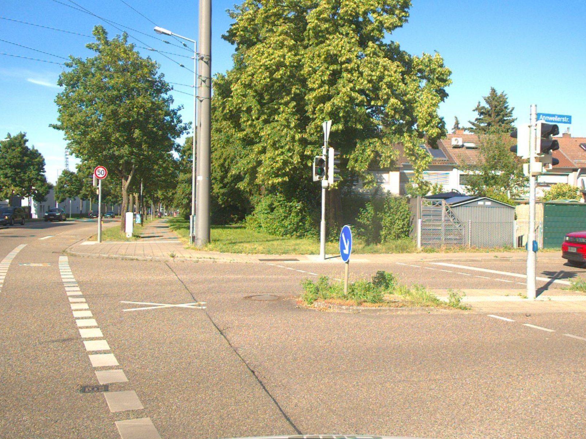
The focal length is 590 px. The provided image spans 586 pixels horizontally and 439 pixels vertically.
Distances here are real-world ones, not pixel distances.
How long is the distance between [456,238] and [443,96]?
578cm

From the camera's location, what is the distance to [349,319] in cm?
853

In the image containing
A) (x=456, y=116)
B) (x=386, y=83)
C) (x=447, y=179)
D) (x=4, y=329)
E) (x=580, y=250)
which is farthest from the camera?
(x=456, y=116)

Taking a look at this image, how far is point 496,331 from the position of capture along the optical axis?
25.8ft

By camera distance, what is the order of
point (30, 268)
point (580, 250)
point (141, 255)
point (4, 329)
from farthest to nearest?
point (141, 255) → point (580, 250) → point (30, 268) → point (4, 329)

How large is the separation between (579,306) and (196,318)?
21.1 feet

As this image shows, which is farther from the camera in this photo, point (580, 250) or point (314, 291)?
point (580, 250)

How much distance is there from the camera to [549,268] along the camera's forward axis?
16729 millimetres

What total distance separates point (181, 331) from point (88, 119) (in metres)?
33.1

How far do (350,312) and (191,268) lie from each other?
24.4 ft

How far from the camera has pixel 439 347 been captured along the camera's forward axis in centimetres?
682

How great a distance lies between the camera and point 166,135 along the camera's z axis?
38408 millimetres

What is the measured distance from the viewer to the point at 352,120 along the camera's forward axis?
2062 cm

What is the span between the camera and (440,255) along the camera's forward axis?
19.1m

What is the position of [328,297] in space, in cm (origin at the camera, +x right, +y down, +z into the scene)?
(58, 123, 974)

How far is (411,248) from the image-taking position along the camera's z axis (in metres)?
21.2

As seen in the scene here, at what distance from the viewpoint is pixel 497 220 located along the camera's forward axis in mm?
22225

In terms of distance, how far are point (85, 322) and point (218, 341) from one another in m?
2.09

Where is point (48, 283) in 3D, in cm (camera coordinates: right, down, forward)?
(-485, 121, 1186)

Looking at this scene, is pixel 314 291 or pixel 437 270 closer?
pixel 314 291

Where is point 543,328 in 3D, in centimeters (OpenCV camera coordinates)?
(346, 144, 811)

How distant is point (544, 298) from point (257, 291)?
5.34m

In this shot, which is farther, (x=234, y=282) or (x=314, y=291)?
(x=234, y=282)
